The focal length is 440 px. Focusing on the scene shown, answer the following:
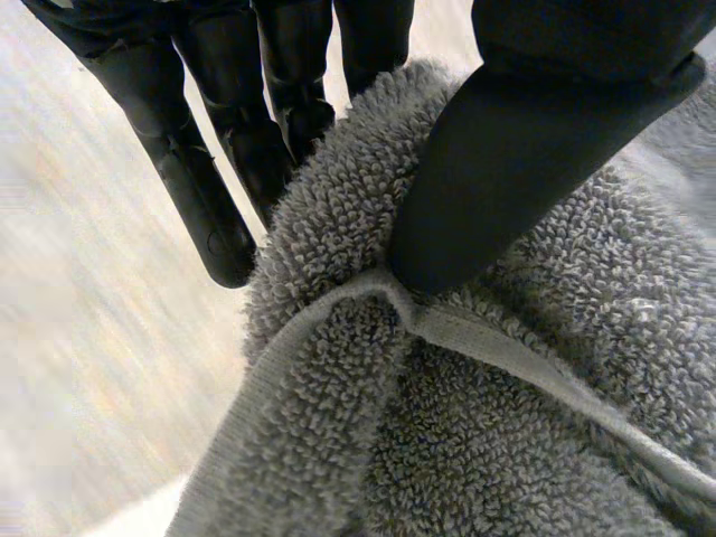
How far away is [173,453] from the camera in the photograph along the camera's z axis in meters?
0.539

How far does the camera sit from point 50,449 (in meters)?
0.492

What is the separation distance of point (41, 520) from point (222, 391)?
23.5 centimetres

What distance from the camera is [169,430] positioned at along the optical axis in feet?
1.758

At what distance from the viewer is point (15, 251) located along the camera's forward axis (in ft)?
1.536

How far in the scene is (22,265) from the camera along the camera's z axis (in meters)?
0.471

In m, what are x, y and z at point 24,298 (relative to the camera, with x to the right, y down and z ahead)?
(-0.365, 0.028, 0.474)

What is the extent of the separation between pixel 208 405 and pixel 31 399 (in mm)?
188

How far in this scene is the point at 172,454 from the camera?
539 millimetres

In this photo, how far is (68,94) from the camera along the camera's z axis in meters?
0.475

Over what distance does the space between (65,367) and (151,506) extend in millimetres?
200

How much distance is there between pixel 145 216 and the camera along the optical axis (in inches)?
20.07

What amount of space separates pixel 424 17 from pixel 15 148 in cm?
53.6

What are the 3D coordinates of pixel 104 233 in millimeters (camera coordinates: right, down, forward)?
(-289, -44, 496)

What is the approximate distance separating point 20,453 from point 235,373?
0.241 m

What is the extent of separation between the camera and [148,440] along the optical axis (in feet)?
1.731

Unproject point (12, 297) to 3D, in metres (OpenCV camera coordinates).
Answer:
(-0.374, 0.027, 0.470)

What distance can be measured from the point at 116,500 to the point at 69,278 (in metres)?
0.271
